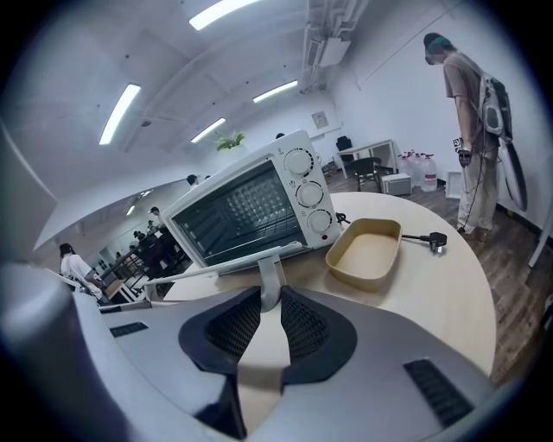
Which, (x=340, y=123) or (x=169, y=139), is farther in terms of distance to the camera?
(x=340, y=123)

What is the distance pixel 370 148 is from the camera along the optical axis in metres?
2.052

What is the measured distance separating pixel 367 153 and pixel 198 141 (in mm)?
5428

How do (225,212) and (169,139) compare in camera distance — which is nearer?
(225,212)

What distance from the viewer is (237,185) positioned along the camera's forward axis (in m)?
0.312

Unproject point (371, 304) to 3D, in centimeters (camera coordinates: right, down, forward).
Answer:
(15.1, 12.8, 15.5)

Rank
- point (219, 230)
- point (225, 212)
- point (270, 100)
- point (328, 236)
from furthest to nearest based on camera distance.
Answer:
1. point (270, 100)
2. point (225, 212)
3. point (219, 230)
4. point (328, 236)

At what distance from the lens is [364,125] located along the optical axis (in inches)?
97.41

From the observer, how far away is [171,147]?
10.822 feet

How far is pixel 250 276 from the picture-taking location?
13.54 inches

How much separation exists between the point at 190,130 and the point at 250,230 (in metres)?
4.577

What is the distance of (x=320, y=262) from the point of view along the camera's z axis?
28.5cm

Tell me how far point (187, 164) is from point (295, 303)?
5.397 m

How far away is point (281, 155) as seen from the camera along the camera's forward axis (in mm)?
219

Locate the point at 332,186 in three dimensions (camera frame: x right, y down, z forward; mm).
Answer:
(1486, -902, 3146)

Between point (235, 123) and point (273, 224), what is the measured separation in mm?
4790

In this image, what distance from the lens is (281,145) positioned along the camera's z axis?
0.694 feet
